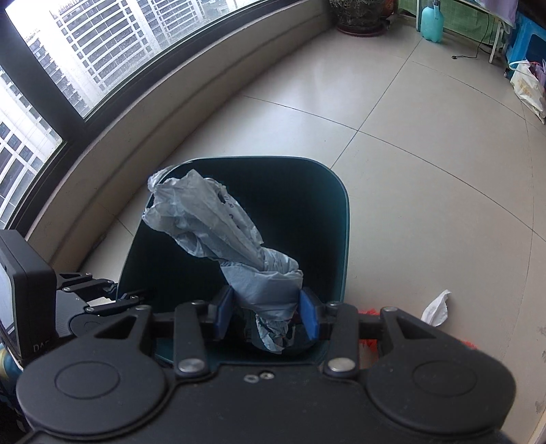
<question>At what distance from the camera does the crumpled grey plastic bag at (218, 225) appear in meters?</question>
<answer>0.118 m</answer>
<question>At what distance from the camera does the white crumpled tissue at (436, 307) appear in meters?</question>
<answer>0.354 m</answer>
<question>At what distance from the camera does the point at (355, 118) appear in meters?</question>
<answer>0.626 m</answer>
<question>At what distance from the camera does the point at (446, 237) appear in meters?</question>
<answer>0.435 m</answer>
